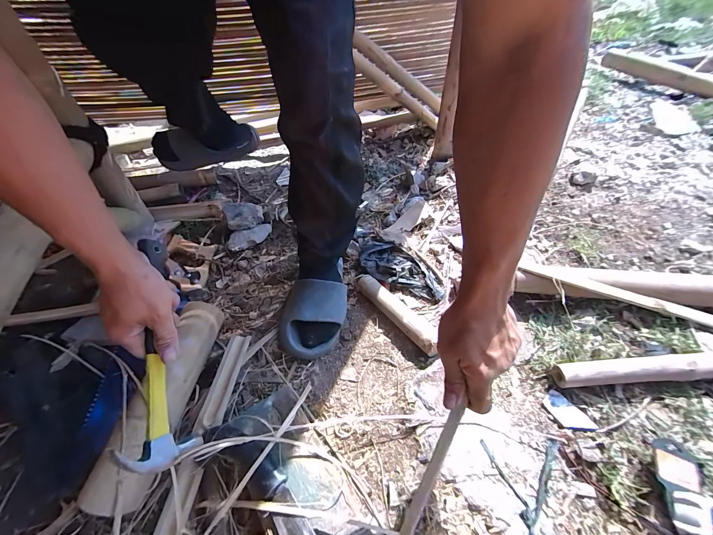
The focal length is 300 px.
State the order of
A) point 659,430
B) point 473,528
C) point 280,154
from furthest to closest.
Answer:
1. point 280,154
2. point 659,430
3. point 473,528

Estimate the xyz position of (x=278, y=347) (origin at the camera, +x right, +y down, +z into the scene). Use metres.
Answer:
(-0.150, 0.154, 0.583)

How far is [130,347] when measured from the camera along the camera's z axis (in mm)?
345

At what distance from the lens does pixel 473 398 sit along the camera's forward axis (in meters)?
0.332

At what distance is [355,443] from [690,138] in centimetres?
142.3

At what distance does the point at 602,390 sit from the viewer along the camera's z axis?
509 millimetres

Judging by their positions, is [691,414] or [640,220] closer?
[691,414]

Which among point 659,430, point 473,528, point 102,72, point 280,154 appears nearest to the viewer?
point 473,528

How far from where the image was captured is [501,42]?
19.5 centimetres

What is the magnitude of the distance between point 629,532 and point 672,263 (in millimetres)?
552

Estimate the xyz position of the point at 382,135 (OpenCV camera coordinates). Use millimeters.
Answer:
(99, -499, 1146)

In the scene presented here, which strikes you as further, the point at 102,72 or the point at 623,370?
the point at 102,72

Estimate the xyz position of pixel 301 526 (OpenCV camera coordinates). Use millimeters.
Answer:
(-67, 313, 366)

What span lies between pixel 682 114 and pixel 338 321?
1.442 m

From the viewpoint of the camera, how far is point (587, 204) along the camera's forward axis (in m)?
0.788

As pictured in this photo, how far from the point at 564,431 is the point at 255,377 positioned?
52.7 cm

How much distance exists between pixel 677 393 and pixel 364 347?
1.705ft

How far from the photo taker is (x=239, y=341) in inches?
22.09

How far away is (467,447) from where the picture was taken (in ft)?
1.495

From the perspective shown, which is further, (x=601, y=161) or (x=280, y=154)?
(x=280, y=154)

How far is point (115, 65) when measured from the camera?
1.804 feet

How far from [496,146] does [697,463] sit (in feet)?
1.905

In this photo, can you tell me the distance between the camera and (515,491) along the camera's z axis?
1.413 ft
